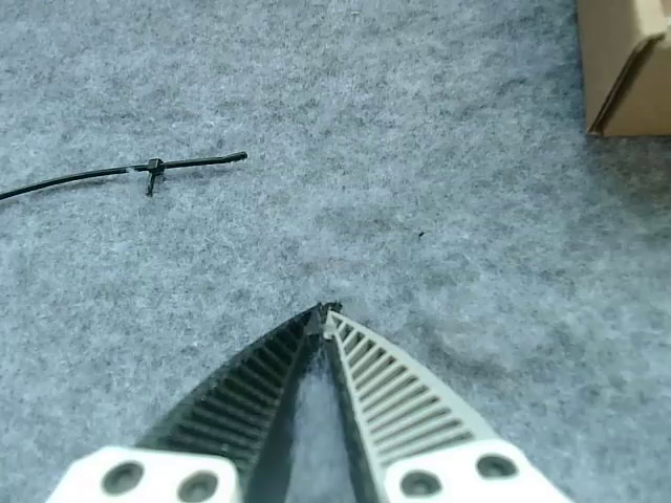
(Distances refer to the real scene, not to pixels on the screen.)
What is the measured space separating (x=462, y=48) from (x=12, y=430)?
7.79 inches

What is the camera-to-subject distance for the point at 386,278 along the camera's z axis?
14.5cm

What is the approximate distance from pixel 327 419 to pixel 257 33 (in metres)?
0.14

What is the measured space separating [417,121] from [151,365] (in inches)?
4.65

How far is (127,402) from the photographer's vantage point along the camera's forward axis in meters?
0.15

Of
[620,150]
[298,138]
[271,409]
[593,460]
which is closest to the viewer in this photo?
[271,409]

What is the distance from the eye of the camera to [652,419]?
0.12 meters

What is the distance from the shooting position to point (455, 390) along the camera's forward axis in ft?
0.43

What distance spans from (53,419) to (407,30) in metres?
0.18

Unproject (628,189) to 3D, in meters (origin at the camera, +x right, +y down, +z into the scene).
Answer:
(0.085, -0.018, 0.138)

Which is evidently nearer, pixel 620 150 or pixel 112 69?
pixel 620 150

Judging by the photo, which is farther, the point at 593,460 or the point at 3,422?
the point at 3,422

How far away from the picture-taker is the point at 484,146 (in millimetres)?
151

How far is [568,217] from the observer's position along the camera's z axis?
13.9cm

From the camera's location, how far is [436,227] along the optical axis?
14.6 centimetres

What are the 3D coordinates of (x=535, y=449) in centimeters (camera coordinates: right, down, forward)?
(5.2, 5.2, 12.3)

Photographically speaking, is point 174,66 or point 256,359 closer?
point 256,359

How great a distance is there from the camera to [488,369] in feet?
0.43

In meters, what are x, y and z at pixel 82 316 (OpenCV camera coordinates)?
(-0.087, 0.023, 0.163)

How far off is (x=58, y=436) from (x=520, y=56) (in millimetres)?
195

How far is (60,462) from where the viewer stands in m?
0.15

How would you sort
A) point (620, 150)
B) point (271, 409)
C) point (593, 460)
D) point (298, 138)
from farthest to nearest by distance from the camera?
point (298, 138)
point (620, 150)
point (593, 460)
point (271, 409)

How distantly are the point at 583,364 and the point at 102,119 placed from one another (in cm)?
18.7
